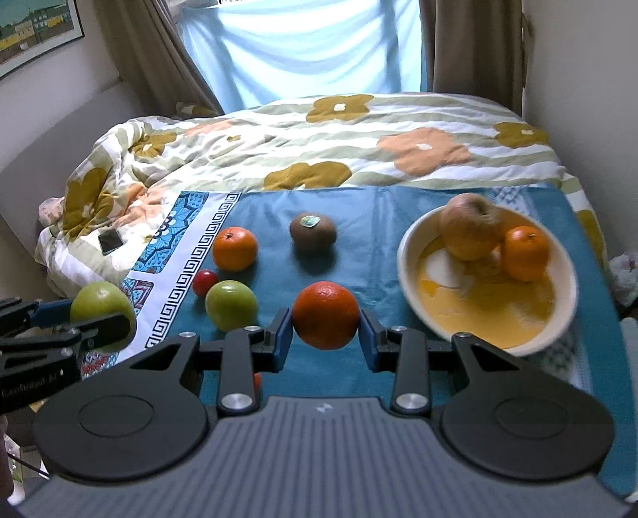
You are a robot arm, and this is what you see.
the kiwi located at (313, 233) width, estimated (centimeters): 5.6
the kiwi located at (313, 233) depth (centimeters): 34.3
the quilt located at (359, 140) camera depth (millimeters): 932
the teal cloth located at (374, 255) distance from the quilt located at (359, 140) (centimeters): 68.9
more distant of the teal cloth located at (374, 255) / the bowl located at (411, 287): teal cloth
